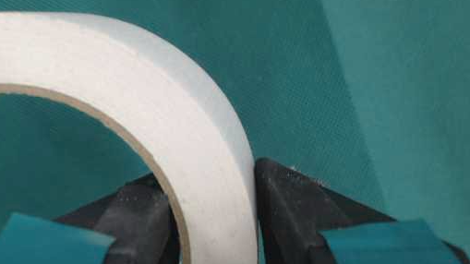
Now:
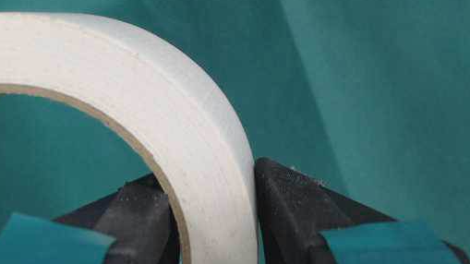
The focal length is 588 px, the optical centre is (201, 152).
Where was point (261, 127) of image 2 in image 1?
[257, 64]
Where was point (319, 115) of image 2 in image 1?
[336, 48]
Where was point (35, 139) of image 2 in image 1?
out of view
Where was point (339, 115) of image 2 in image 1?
[362, 48]
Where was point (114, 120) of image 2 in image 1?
moved
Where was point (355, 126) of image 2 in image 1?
[384, 62]
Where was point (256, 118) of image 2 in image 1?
[250, 51]
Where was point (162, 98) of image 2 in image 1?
moved
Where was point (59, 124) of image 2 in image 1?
out of view
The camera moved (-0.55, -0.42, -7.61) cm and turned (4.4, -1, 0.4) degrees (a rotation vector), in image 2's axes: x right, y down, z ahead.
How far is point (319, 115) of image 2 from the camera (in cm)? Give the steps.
In image 1: (336, 48)
Lens distortion: small
Corrected for the turn = (336, 48) rotated by (-4.4, 1, -0.4) degrees = (345, 93)
Disparity in x = 345 − 319 = 26 px
Pixels from centre = 345 − 201 = 144 px
Depth = (focal length × move right − pixels from centre × move ahead) / disparity = (588 × (-0.55) − 144 × (-7.61)) / 26 = (-323.4 − (-1095.84)) / 26 = 772.44 / 26 = 29.7 cm
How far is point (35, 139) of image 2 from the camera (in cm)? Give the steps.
In image 1: out of view, so can't triangulate
Depth by eye ≈ 32.1 cm
